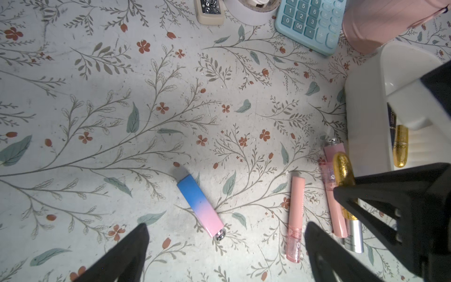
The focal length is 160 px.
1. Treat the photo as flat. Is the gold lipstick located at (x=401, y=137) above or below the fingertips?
above
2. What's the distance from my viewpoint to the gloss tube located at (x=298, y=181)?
0.220 meters
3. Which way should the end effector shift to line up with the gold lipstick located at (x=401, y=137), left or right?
right
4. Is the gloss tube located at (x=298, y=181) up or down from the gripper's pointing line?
down
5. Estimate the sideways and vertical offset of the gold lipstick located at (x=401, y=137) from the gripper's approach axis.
0.312 meters to the right, 0.032 meters down
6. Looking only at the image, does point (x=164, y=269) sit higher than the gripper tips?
no
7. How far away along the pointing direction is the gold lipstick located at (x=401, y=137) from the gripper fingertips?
0.188 meters
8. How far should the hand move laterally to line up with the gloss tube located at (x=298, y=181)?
0.102 meters to the right
